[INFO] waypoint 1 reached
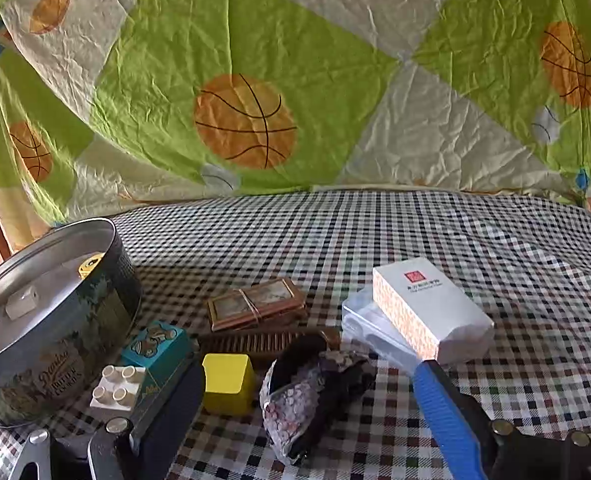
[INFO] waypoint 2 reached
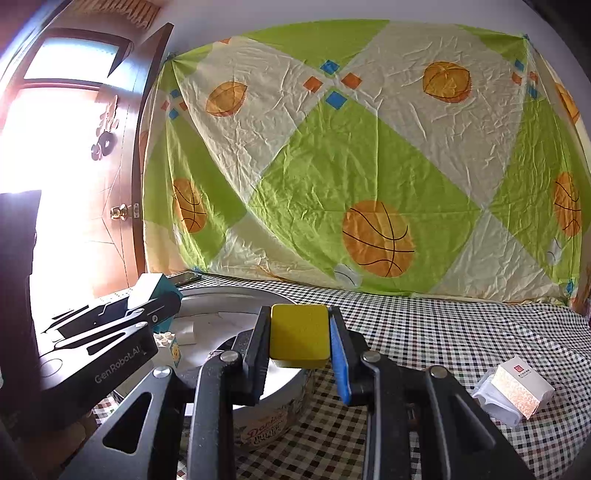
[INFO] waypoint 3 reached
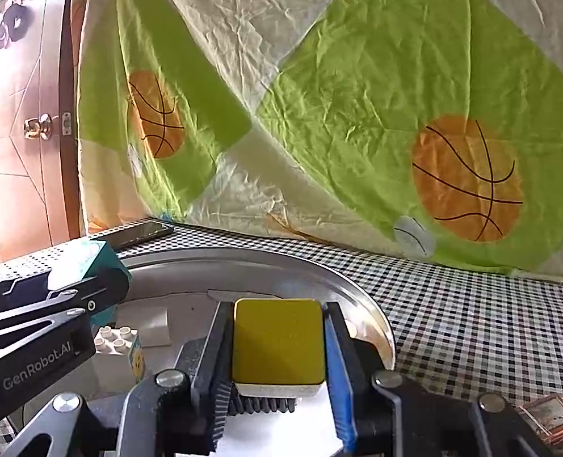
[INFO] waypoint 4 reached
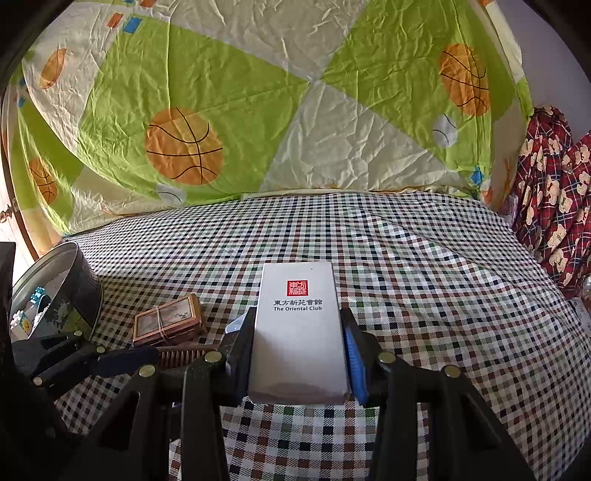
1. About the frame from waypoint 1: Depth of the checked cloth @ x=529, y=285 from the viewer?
The camera is 22.8 centimeters from the checked cloth @ x=529, y=285.
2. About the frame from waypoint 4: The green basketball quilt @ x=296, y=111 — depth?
31.5 centimeters or so.
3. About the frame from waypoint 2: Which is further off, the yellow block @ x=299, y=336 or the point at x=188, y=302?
Farther: the point at x=188, y=302
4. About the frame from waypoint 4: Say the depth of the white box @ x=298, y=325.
Roughly 10.1 centimeters from the viewpoint.
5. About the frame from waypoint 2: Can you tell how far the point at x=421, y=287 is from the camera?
Estimated at 44.1 centimeters.
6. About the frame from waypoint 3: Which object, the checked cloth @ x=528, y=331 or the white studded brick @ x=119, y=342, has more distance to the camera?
My answer is the checked cloth.
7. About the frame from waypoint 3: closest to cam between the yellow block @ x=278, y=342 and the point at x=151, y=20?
The yellow block @ x=278, y=342, it seems.
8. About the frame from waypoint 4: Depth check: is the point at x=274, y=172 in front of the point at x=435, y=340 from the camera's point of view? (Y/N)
N
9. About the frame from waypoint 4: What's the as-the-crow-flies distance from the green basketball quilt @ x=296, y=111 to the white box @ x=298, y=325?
My estimate is 34.0 centimeters.
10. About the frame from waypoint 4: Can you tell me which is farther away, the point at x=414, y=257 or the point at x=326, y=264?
The point at x=414, y=257 is deeper.
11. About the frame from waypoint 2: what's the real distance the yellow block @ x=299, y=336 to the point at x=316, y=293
That's roughly 41.0 centimeters.
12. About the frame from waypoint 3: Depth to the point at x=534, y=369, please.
The depth is 23.4 centimeters.
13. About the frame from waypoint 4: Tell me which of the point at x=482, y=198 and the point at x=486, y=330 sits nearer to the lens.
The point at x=486, y=330 is nearer.
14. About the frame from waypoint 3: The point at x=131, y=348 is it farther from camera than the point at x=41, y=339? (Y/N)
Y
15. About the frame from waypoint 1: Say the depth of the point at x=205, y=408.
Close to 16.3 centimeters.
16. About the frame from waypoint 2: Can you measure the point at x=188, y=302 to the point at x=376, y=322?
I'd say 32.7 centimeters.
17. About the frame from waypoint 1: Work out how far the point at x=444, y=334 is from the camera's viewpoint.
It's 12.9 centimeters away.
